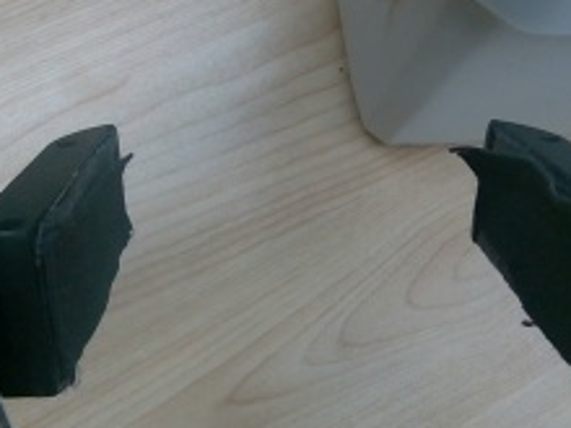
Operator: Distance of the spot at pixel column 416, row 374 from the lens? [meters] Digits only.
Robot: 0.216
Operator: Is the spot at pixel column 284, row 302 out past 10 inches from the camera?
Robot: no
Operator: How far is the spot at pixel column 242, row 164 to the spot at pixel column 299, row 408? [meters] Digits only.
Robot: 0.094
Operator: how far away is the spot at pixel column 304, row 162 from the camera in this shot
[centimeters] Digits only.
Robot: 22.7
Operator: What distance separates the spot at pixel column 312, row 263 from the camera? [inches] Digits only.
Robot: 8.6
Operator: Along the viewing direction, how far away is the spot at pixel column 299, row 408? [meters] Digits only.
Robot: 0.209
